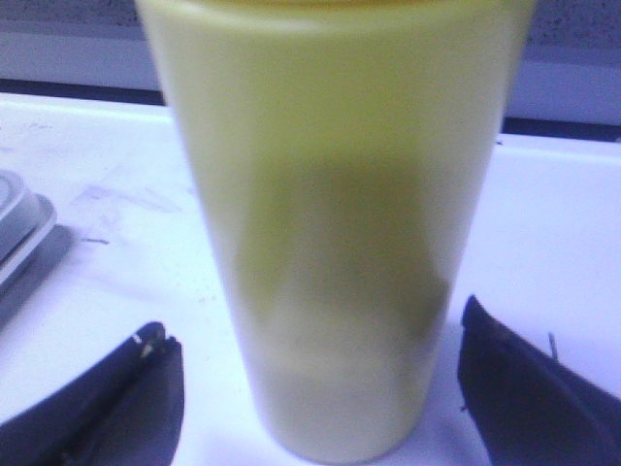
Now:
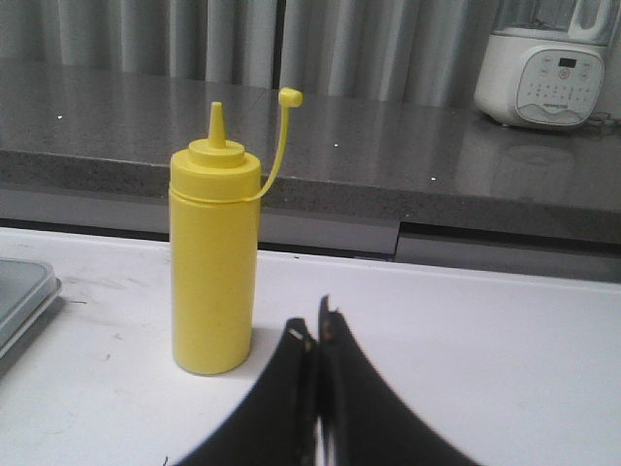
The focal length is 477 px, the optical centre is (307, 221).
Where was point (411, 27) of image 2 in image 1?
out of view
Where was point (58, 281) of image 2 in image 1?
[46, 202]
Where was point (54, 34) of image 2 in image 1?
out of view
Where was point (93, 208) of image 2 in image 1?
[133, 57]
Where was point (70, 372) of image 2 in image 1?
hidden
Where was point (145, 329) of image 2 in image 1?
[204, 312]
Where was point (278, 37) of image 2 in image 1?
out of view
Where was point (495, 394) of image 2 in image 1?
out of view
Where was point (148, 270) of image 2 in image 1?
hidden
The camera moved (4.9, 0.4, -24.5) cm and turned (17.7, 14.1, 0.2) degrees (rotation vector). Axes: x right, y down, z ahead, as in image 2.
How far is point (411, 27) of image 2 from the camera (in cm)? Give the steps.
In image 1: out of view, so can't triangulate
Depth by eye ≈ 106.5 cm
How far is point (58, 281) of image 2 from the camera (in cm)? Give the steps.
In image 1: (46, 202)
Lens distortion: small
Without the rotation = (46, 202) rotated by (-17.7, -14.1, -0.2) degrees = (-151, 366)
Disparity in x = -151 - 58 = -209 px
Pixels from centre = -151 - 307 = -458 px
Depth = (focal length * move right - pixels from centre * move ahead) / disparity = (477 * 4.9 - (-458) * (-24.5)) / (-209) = (2337.3 - 11221) / (-209) = -8883.7 / (-209) = 42.5 cm
